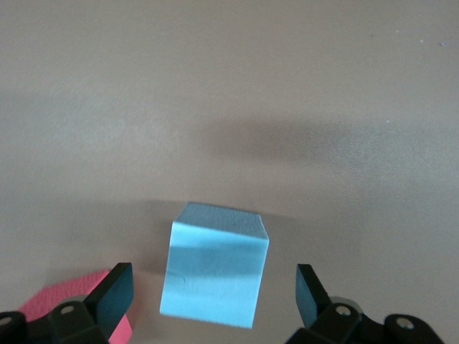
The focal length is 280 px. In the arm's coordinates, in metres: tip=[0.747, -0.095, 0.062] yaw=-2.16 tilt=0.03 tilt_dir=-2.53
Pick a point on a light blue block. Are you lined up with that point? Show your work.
Light blue block: at (219, 244)
Spot straight below the gripper: (214, 274)
Gap right in the picture ≈ 0.002 m
Gap up in the picture ≈ 0.020 m
Picture right, in the arm's axes = (cos(yaw), sin(yaw)) = (cos(-2.16), sin(-2.16)) = (-0.556, -0.831)
Picture up, in the arm's axes = (-sin(yaw), cos(yaw)) = (0.831, -0.556)
Move = gap right × picture right + gap up × picture up = 0.002 × (-0.556, -0.831) + 0.020 × (0.831, -0.556) = (0.016, -0.013) m
Target = tip + move = (0.747, -0.095) + (0.016, -0.013) = (0.763, -0.108) m
Length of the move = √(0.016² + (-0.013)²) = 0.021 m
Lined up (within 0.02 m)? 0.021 ≥ 0.02, so no
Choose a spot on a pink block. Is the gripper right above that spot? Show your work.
Pink block: at (51, 295)
Spot straight below the gripper: (214, 274)
Gap right in the picture ≈ -0.131 m
Gap up in the picture ≈ -0.036 m
Picture right, in the arm's axes = (cos(yaw), sin(yaw)) = (cos(-2.16), sin(-2.16)) = (-0.556, -0.831)
Picture up, in the arm's axes = (-sin(yaw), cos(yaw)) = (0.831, -0.556)
Move = gap right × picture right + gap up × picture up = -0.131 × (-0.556, -0.831) + (-0.036) × (0.831, -0.556) = (0.043, 0.129) m
Target = tip + move = (0.747, -0.095) + (0.043, 0.129) = (0.790, 0.034) m
Length of the move = √(0.043² + 0.129²) = 0.136 m
Lined up (within 0.02 m)? 0.136 ≥ 0.02, so no
